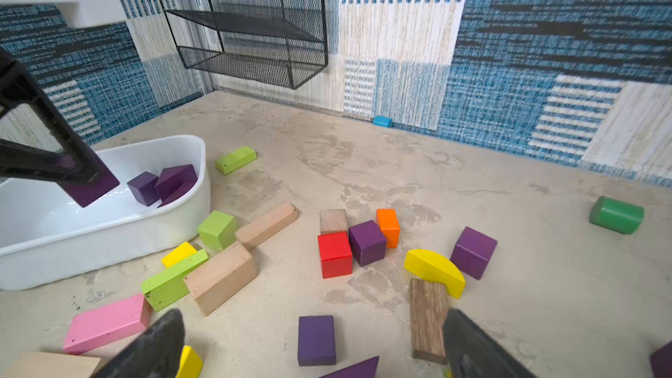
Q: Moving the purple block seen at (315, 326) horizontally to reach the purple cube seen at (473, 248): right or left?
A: right
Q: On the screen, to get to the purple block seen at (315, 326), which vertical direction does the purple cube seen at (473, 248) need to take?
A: down
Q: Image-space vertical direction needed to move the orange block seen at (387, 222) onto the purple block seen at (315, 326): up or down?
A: down
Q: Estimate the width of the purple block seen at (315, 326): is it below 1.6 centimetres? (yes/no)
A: no
